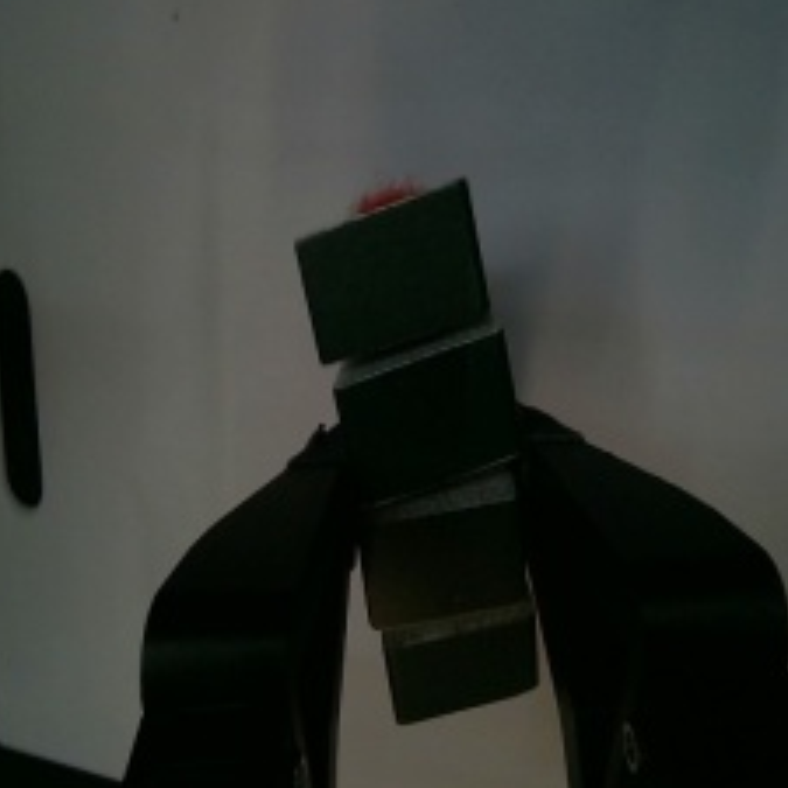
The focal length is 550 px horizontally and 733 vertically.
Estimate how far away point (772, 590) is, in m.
0.071
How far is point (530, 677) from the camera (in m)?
0.106
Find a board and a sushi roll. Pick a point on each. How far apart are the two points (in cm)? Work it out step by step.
Board: at (162, 134), depth ≈ 19.4 cm
Sushi roll: at (404, 292), depth ≈ 9.9 cm
Difference across the image ≈ 10.1 cm
Depth difference = 19.4 - 9.9 = 9.5 cm
Distance = sqrt(difference across the image^2 + depth difference^2) = sqrt(10.1^2 + 9.5^2) = 13.9 cm
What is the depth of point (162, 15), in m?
0.188
